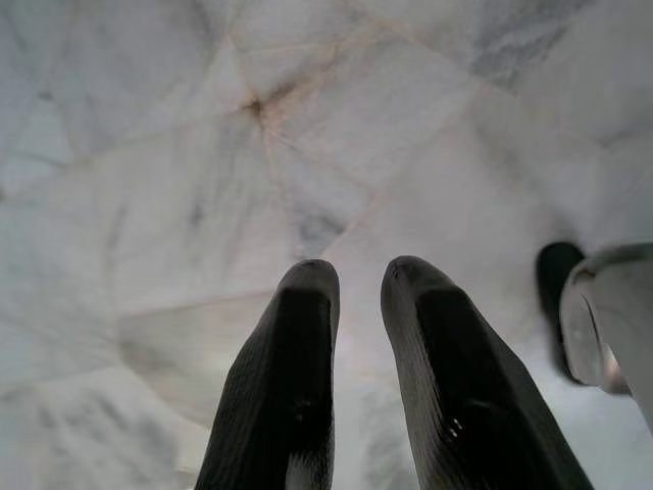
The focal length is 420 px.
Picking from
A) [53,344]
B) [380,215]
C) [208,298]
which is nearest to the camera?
[380,215]

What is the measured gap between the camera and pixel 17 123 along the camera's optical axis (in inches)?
35.00

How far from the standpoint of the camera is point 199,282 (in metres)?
0.77

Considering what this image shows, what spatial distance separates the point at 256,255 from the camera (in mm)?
722

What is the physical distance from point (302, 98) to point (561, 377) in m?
0.59

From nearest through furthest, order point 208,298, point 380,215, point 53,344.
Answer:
point 380,215
point 208,298
point 53,344

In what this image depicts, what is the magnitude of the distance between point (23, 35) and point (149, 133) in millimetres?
392

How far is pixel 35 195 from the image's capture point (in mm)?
877

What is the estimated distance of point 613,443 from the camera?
22.95 inches

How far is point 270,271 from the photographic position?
714 mm

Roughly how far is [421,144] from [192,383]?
1.971 ft

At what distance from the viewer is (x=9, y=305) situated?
2.930ft

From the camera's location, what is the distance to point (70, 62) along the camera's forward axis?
861mm

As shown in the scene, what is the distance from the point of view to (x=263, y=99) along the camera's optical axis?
28.37 inches

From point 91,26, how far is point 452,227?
0.83 metres

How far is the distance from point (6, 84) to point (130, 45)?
0.31 metres

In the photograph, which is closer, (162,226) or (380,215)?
(380,215)

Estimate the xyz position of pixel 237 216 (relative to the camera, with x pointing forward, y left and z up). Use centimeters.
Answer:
(73.4, 16.6, 5.1)

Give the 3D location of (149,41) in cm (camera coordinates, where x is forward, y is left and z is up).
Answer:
(81.7, 36.1, 40.6)

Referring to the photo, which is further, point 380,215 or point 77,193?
point 77,193

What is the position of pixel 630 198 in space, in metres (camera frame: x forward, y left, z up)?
(0.579, -0.420, 0.066)

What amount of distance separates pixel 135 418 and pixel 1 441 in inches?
13.57
